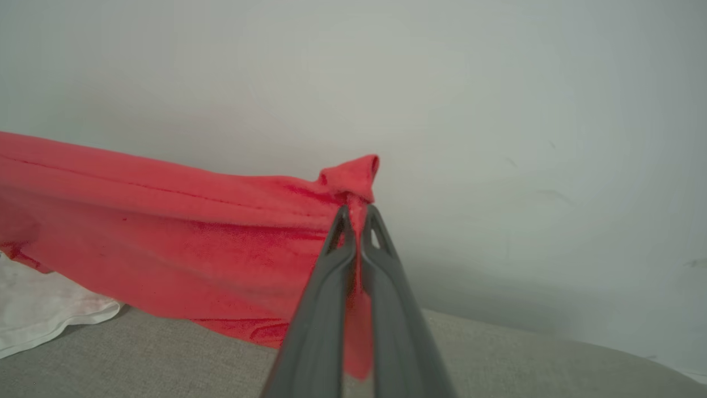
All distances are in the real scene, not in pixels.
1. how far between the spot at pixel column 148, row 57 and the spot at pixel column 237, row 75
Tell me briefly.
Best guess: 9 cm.
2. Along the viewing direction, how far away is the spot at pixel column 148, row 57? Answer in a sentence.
That's 26 cm.
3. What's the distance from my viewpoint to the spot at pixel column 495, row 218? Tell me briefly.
29 cm or so.
